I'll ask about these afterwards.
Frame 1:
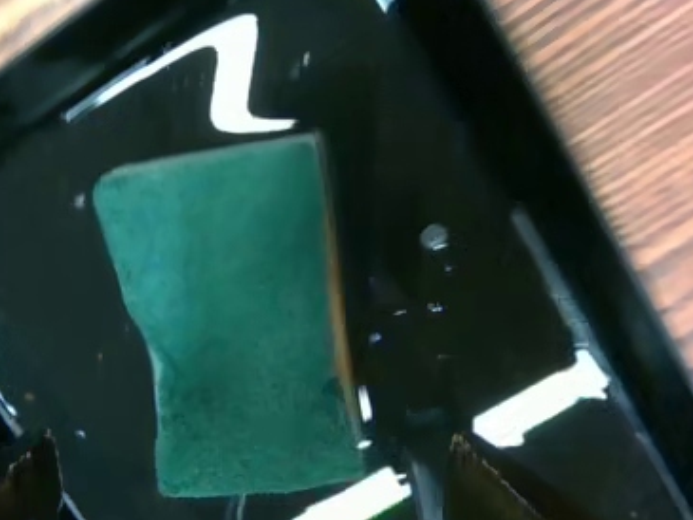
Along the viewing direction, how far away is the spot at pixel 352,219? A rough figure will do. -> 18 centimeters.
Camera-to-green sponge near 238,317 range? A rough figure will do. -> 15 centimeters.
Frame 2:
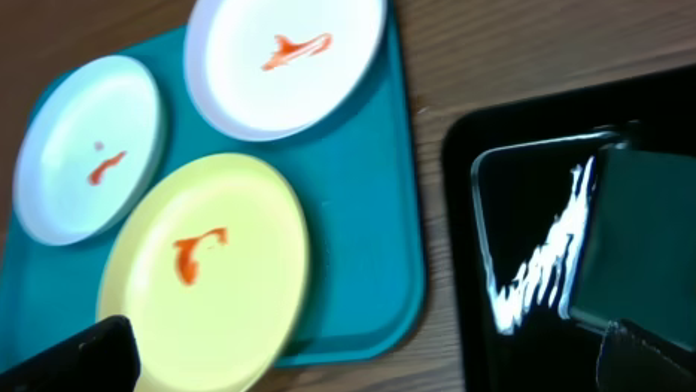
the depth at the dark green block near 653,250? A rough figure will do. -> 23 centimeters.
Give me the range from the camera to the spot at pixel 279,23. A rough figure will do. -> 40 centimeters.
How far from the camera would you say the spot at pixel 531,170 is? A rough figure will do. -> 29 centimeters.
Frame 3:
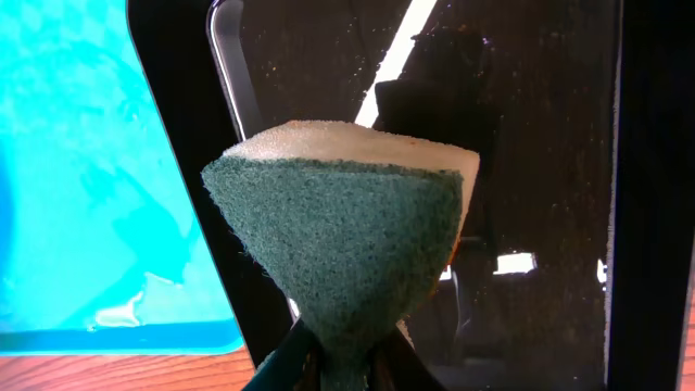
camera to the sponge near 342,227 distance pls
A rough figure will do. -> 7 centimeters.
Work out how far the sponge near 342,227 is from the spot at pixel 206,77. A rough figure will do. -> 14 centimeters.
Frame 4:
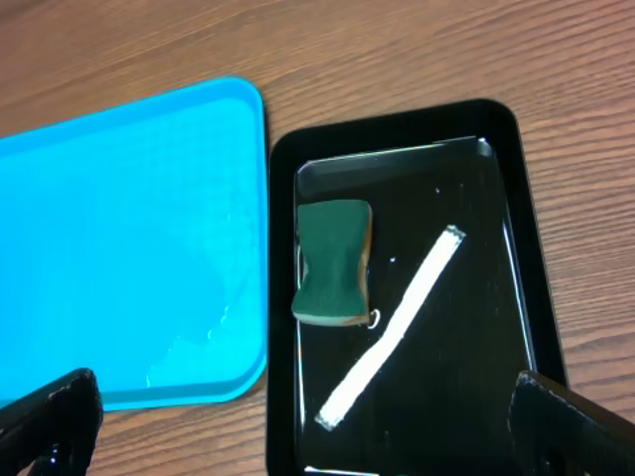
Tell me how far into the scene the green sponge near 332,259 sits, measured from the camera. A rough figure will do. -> 32 centimeters.
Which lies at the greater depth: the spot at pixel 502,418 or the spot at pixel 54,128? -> The spot at pixel 54,128.
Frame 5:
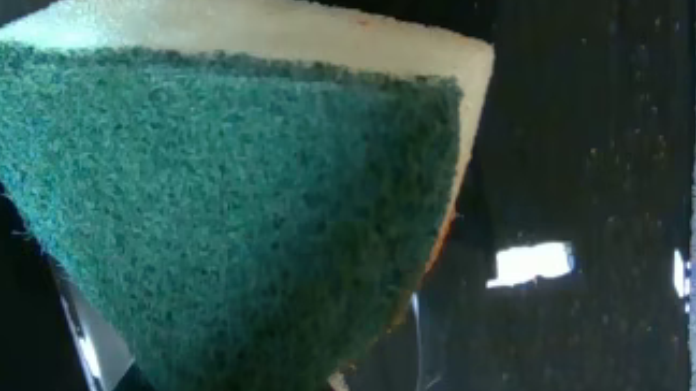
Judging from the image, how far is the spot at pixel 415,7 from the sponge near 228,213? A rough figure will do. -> 10 centimeters.
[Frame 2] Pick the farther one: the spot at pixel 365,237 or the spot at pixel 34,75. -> The spot at pixel 34,75.
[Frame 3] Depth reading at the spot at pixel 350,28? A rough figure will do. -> 15 centimeters.
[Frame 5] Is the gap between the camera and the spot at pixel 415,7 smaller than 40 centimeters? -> Yes.
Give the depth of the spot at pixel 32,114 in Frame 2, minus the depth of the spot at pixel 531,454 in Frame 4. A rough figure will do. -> 46 centimeters.
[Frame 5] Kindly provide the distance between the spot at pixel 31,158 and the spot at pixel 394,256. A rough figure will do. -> 4 centimeters.
